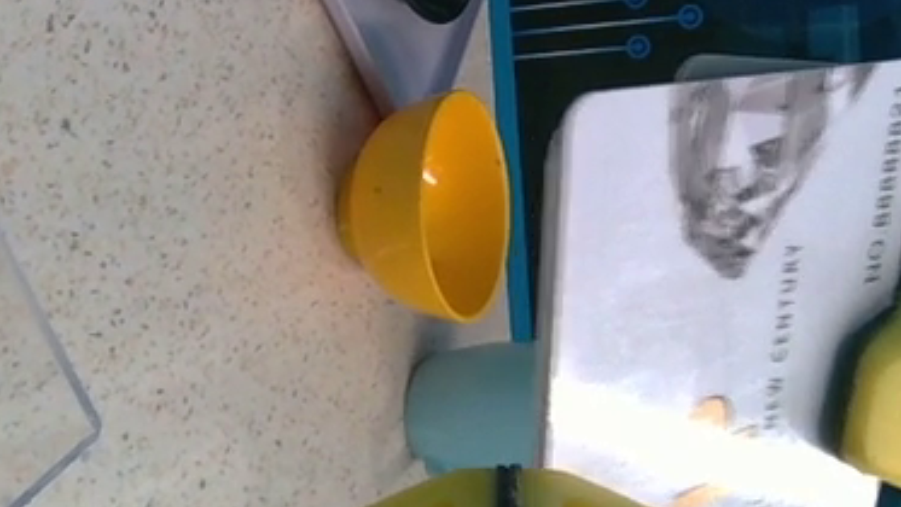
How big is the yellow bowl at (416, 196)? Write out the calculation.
Real size ≈ 9.6 cm
Edge pixels: (423, 102), (423, 312)
Size in pixels = 312 - 102 = 210 px
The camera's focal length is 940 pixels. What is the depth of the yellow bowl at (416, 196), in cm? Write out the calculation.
Distance = focal length * real size / size in pixels = 940 * 9.6 / 210 = 43.0 cm
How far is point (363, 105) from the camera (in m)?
0.481
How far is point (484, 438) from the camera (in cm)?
48.6
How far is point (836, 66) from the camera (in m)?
0.099
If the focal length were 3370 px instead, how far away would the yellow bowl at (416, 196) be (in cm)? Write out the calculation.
Distance = focal length * real size / size in pixels = 3370 * 9.6 / 210 = 154.1 cm
